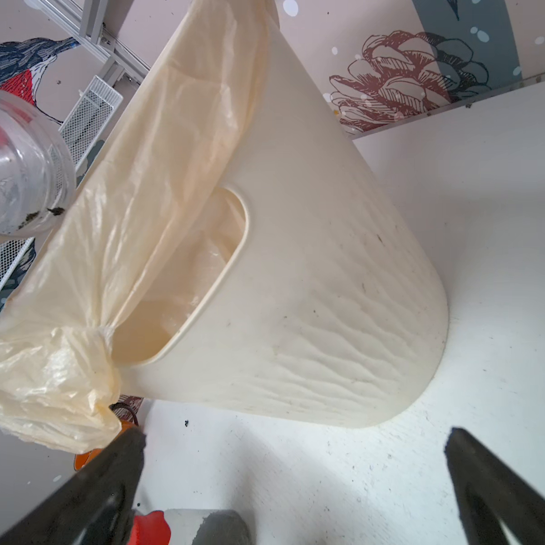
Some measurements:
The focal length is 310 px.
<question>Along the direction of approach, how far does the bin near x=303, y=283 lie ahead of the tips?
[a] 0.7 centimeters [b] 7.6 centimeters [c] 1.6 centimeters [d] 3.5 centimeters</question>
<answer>b</answer>
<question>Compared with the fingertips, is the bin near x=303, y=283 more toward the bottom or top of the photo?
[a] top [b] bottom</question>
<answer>a</answer>
